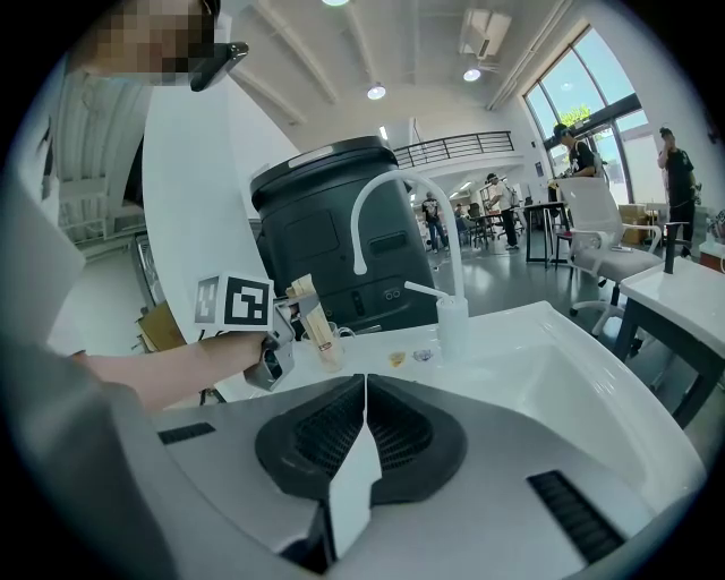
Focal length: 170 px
Of point x=469, y=233 and the white tap seen at x=455, y=249, the one sitting further away is point x=469, y=233.
The estimated depth of point x=449, y=167 from the camera is 13.0 feet.
distance from the white tap seen at x=455, y=249 to point x=449, y=167 is roughly 18.1 feet
From where the picture was taken, point x=478, y=384 is about 0.8 feet away.
In the depth comparison of point x=440, y=141 and point x=247, y=313, the closer one is point x=247, y=313.
Seen from the camera, point x=424, y=290 lies at a depth of 0.9 feet.
A string stretched from point x=478, y=384 to point x=440, y=141 would measure 19.7 feet.
Taking depth into account, point x=424, y=290 and point x=509, y=178 are 20.4 feet apart.
